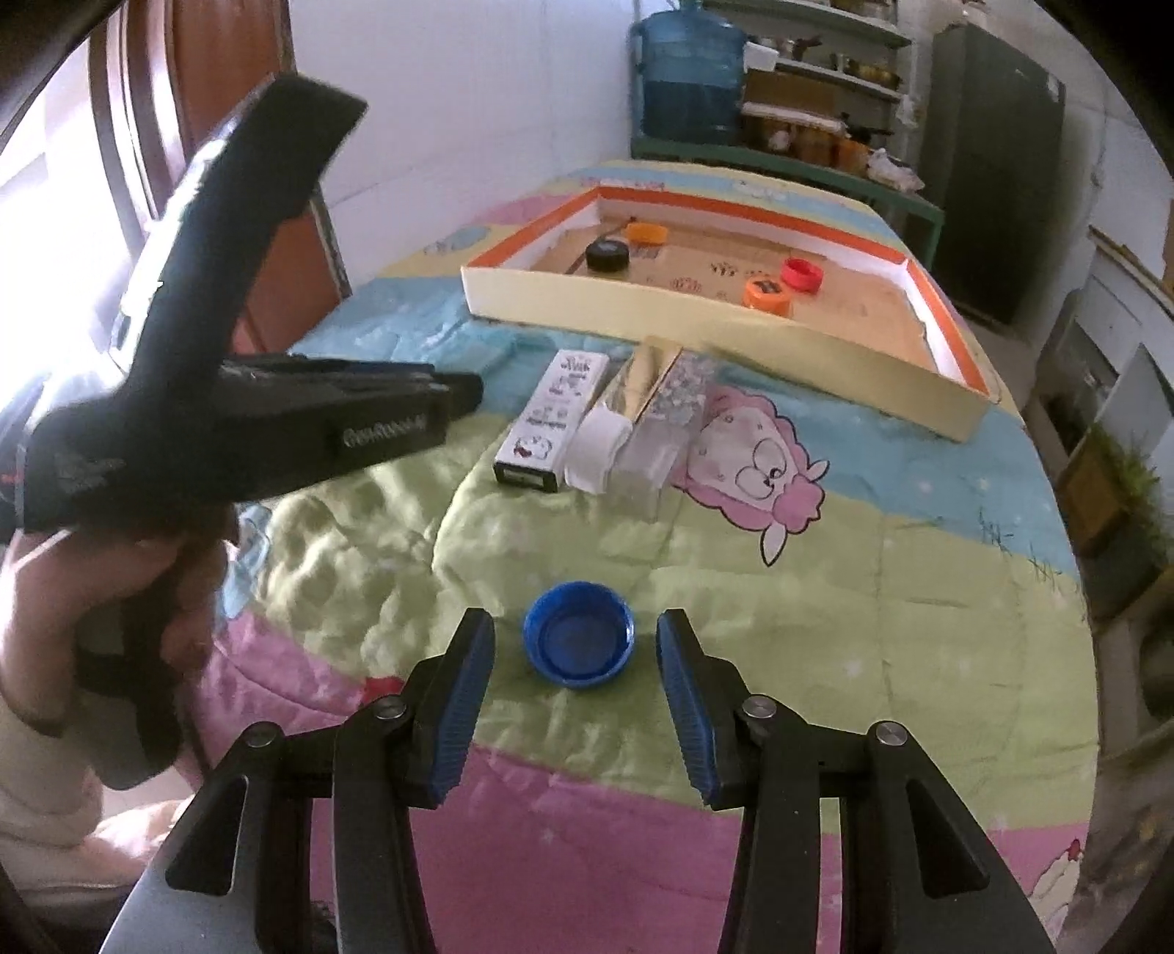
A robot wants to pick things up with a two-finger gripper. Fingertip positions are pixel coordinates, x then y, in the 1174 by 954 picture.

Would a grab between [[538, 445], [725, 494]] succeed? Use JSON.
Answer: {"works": true}

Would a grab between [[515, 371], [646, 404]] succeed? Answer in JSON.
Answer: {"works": false, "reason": "finger_hits_object"}

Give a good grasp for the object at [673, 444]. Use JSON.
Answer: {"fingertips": [[583, 399], [724, 445]]}

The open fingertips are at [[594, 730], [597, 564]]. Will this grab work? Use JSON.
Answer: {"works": true}

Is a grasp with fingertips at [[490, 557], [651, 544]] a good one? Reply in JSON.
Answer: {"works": false, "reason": "misses"}

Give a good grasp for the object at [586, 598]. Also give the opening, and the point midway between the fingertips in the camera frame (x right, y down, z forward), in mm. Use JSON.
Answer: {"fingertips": [[490, 649], [669, 630]], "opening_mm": 53, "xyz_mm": [0, 40, 127]}

